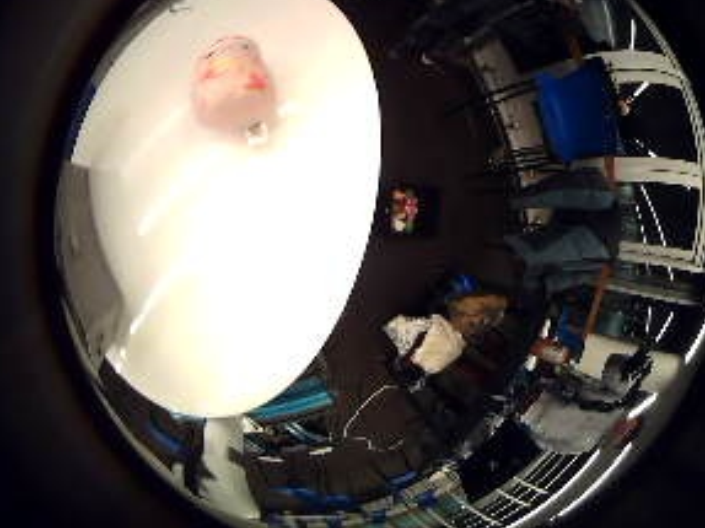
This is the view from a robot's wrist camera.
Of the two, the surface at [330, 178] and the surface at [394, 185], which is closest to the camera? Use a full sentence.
Depth-wise, of the surface at [330, 178] and the surface at [394, 185], the nearer is the surface at [330, 178].

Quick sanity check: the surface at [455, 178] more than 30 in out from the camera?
yep

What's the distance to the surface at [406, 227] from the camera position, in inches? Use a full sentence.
Measured from the camera, the surface at [406, 227] is 41.5 in away.

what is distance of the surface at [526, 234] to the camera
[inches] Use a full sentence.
From the viewpoint of this photo, the surface at [526, 234] is 29.4 in away.

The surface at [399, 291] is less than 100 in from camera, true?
yep

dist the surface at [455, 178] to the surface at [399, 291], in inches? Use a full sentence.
As the crow flies, the surface at [455, 178] to the surface at [399, 291] is 36.7 in.

